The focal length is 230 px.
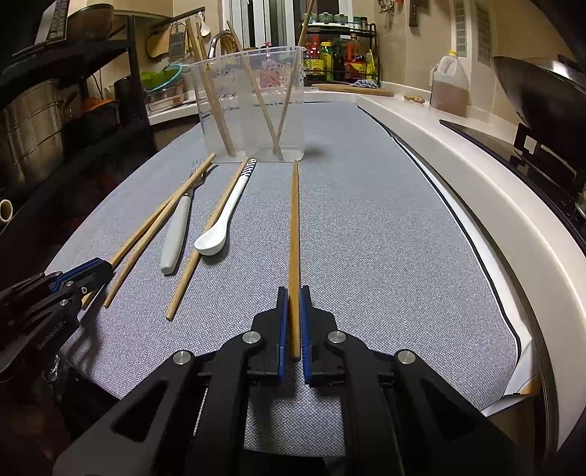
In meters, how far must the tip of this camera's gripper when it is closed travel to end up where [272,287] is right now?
0.02

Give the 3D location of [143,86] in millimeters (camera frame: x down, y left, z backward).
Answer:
(-841, 816, -808)

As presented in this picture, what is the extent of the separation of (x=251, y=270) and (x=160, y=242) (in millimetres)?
96

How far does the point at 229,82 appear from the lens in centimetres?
22.2

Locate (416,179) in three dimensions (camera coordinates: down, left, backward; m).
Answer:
(-0.073, -0.152, -0.238)

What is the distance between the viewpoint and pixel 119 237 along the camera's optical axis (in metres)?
0.18

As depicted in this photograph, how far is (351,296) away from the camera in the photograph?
0.13 meters

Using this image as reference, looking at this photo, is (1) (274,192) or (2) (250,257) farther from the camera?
(1) (274,192)

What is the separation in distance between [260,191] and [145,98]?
51.66 inches

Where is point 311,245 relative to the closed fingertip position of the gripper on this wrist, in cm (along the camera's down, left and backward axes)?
(-3.3, -1.3, -3.7)

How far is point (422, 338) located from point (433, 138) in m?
0.24

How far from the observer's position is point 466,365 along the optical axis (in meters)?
0.08

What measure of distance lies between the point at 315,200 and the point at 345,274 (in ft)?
0.30

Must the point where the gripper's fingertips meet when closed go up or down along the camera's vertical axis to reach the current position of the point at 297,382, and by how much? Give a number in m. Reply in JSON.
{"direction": "down", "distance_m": 0.033}

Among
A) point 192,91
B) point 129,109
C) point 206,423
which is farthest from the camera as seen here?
point 192,91

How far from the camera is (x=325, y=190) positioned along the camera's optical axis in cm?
22.5

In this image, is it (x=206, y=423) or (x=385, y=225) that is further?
(x=385, y=225)

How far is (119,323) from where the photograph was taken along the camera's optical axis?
0.373ft

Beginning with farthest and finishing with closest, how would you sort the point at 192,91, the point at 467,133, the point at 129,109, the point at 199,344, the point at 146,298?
the point at 192,91
the point at 129,109
the point at 467,133
the point at 146,298
the point at 199,344

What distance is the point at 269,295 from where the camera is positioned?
135 mm

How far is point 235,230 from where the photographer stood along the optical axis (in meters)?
0.18

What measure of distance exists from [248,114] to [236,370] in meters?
0.28

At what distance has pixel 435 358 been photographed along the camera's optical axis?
0.303ft

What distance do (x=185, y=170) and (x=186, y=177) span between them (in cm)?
2.9

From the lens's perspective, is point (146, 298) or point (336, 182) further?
point (336, 182)

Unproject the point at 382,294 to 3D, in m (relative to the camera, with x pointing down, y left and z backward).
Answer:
(0.034, -0.056, -0.130)

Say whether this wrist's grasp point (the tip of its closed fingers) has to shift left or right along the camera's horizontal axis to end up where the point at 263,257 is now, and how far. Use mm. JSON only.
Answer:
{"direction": "left", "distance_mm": 22}
